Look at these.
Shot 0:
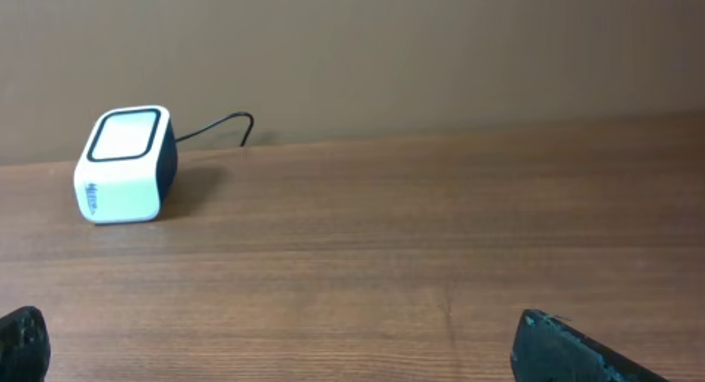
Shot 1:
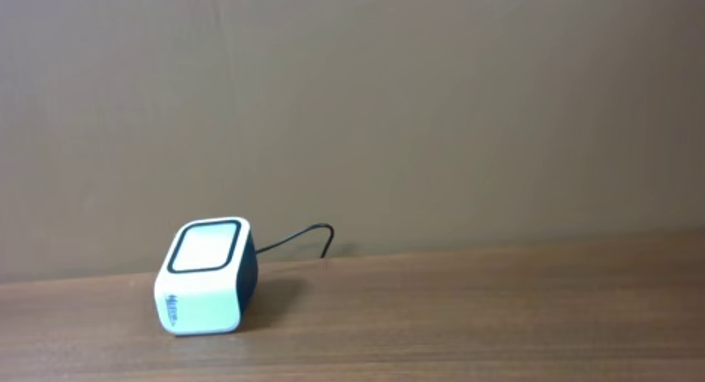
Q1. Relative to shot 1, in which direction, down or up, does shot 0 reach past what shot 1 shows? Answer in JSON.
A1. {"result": "down"}

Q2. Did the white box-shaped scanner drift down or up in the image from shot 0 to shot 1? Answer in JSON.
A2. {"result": "down"}

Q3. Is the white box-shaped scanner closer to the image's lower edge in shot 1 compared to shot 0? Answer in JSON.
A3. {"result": "yes"}

